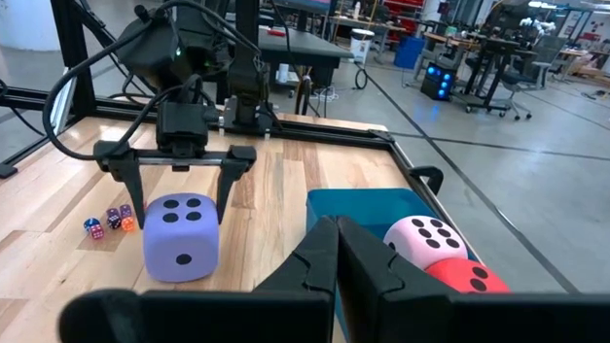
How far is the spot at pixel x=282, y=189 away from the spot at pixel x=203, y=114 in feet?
Best guess: 0.9 feet.
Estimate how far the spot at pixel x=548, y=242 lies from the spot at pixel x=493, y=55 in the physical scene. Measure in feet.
Just about 9.8 feet.
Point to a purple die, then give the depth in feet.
x=181, y=235, 1.1 feet
